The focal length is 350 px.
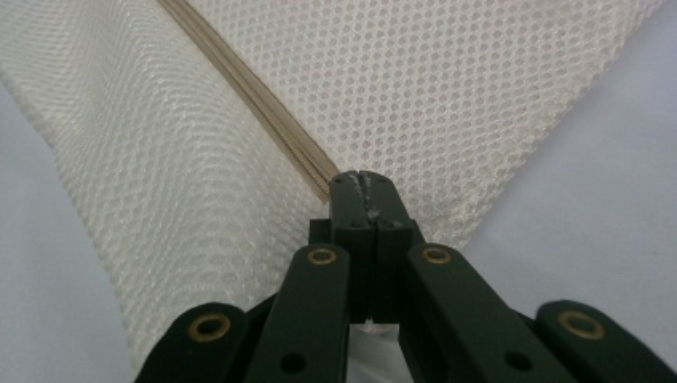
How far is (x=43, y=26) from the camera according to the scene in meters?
0.165

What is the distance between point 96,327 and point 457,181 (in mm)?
119

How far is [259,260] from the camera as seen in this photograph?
0.089 metres

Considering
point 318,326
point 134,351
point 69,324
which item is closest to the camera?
point 318,326

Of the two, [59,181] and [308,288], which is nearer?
[308,288]

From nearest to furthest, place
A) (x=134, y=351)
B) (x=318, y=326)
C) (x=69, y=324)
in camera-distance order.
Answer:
(x=318, y=326) < (x=134, y=351) < (x=69, y=324)

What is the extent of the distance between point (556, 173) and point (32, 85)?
198mm

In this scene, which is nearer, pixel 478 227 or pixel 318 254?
pixel 318 254

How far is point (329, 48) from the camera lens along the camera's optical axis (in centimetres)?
12.3

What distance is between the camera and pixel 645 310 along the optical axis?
0.093 meters

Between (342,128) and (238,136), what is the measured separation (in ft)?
0.105

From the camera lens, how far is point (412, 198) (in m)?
0.098

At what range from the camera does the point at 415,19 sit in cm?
12.3

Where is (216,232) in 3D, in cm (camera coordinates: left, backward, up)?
(3.2, -9.0, -1.1)

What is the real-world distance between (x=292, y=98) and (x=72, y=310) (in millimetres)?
100

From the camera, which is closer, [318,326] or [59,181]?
[318,326]

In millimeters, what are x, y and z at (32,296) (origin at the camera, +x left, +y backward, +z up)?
(102, -115, -35)

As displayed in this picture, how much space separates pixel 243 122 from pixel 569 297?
10.8cm

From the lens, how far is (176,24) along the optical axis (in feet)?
0.506

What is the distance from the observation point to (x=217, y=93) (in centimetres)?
11.8

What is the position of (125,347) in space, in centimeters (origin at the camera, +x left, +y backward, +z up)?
(6.1, -10.0, -4.5)

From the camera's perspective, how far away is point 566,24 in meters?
0.107

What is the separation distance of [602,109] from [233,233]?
0.127m
